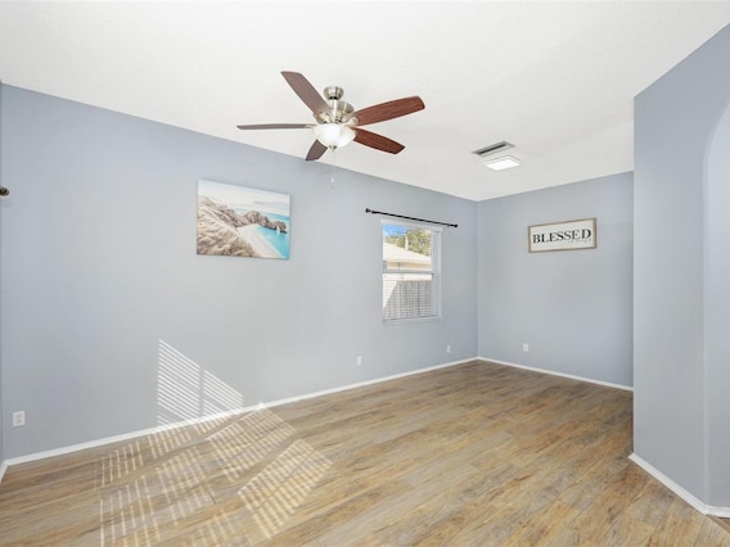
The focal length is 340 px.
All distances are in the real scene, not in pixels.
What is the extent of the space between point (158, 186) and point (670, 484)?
4406mm

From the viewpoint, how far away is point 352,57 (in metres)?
2.12

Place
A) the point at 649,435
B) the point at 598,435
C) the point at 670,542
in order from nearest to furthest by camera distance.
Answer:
the point at 670,542 < the point at 649,435 < the point at 598,435

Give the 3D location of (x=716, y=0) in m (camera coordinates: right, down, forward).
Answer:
(1.74, -1.36, 1.70)

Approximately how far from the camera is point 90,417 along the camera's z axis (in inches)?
106

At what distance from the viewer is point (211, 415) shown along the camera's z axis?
325 cm

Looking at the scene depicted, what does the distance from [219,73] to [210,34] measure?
380 mm

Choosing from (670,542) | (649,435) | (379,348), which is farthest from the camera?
(379,348)

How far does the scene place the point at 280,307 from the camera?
3708 millimetres

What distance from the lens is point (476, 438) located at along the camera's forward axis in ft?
9.56

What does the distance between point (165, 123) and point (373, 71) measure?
6.58 feet

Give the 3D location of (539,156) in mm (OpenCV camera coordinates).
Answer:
(1920, -1299, 3780)

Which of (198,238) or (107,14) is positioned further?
(198,238)

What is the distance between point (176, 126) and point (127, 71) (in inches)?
32.3

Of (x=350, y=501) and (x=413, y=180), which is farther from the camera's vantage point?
(x=413, y=180)

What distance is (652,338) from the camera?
239cm

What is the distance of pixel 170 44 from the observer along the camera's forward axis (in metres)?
2.04

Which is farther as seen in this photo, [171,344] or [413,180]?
[413,180]

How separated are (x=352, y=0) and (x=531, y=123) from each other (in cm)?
200

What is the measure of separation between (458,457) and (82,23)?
3.64 metres

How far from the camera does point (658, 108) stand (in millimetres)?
2345

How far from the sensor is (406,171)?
14.3 ft

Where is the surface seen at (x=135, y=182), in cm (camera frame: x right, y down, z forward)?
(-195, -77, 292)
